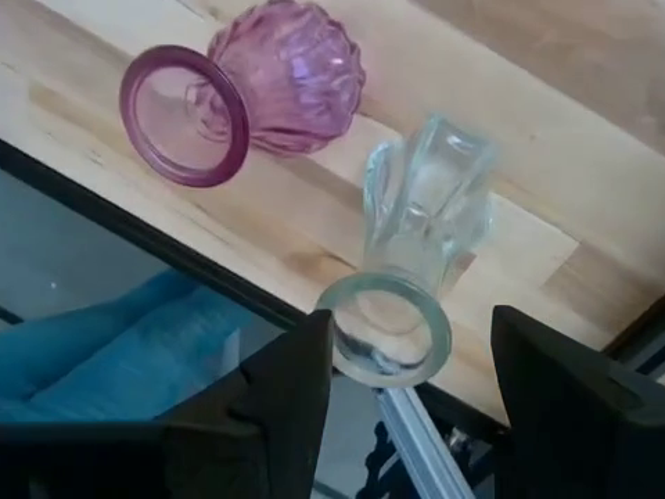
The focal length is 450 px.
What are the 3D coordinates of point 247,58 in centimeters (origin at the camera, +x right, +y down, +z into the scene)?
(-2.7, -6.1, 14.8)

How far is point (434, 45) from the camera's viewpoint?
0.195 meters

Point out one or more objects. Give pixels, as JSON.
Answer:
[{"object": "tipped clear vase", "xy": [412, 237]}]

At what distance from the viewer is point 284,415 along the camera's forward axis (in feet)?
0.226

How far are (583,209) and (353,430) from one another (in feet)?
5.064

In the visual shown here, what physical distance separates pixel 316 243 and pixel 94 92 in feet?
0.491

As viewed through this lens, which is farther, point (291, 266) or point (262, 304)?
point (262, 304)

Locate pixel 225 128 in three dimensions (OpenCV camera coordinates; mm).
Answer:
(-28, -32, 122)

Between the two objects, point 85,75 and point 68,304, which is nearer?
point 85,75

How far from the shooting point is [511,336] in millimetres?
88

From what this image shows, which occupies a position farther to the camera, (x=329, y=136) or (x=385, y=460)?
(x=385, y=460)

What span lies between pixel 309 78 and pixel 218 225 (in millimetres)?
143

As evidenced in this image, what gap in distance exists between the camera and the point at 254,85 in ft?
0.471

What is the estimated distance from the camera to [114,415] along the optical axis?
1.962 feet

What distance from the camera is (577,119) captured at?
19.1 cm

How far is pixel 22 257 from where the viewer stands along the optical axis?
1.732 metres

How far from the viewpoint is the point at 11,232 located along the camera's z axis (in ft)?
5.545

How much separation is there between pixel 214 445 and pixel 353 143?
198 mm
